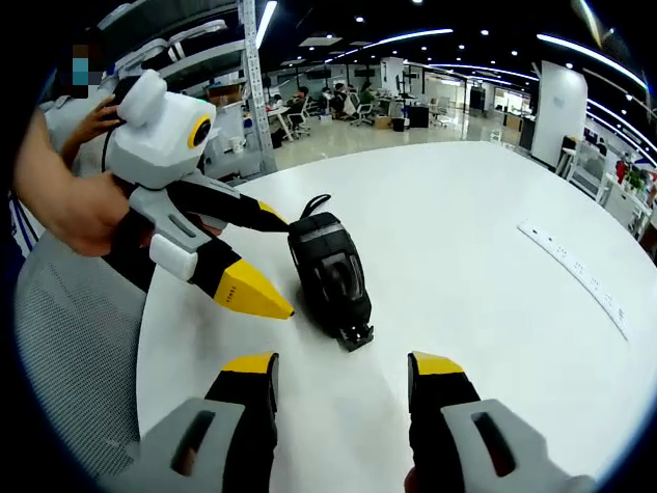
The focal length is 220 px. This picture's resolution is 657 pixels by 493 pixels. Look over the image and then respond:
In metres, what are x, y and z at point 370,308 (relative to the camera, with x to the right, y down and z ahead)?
(0.033, 0.050, 0.171)

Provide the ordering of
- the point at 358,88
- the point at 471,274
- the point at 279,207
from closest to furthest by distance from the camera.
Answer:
the point at 471,274, the point at 279,207, the point at 358,88

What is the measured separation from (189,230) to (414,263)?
8.55 inches

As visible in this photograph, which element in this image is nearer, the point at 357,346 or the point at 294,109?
the point at 357,346

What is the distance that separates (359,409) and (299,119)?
4.913m

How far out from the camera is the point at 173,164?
110 mm

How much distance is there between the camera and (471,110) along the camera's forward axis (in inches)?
169.37

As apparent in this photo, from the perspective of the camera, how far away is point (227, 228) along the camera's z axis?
1.125 ft

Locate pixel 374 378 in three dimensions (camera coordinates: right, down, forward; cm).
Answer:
(3.5, 10.2, 14.7)

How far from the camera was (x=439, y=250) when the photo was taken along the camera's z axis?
0.794 feet

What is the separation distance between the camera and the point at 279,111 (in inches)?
147.61

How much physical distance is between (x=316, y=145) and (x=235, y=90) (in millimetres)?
3029

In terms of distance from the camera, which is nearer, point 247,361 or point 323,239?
point 247,361

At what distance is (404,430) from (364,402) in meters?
0.039

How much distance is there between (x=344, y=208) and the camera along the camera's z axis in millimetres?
339

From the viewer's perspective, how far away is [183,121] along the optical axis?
9.8 centimetres

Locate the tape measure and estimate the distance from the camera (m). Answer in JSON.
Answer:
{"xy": [329, 271], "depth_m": 0.155}

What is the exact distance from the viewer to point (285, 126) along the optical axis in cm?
402.5
